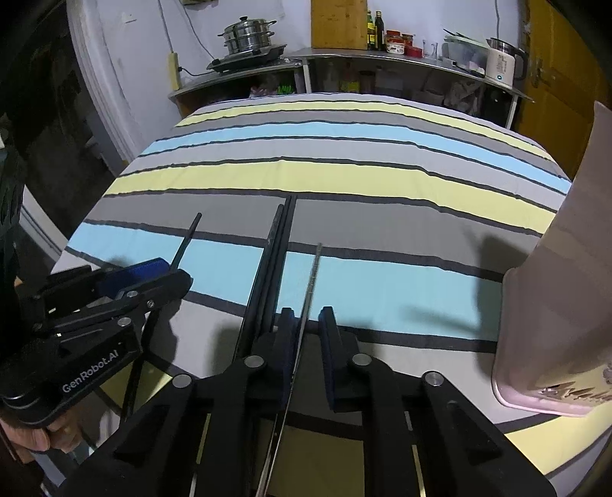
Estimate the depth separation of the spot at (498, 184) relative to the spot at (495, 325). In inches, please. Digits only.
2.7
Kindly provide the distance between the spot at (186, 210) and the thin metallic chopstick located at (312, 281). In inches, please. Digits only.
5.6
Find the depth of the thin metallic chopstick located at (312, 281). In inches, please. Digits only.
5.5
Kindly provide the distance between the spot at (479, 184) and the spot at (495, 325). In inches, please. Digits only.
5.6
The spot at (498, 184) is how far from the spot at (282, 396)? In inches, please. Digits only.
10.4
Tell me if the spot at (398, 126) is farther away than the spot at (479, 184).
yep
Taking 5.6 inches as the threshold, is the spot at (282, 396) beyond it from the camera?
nope
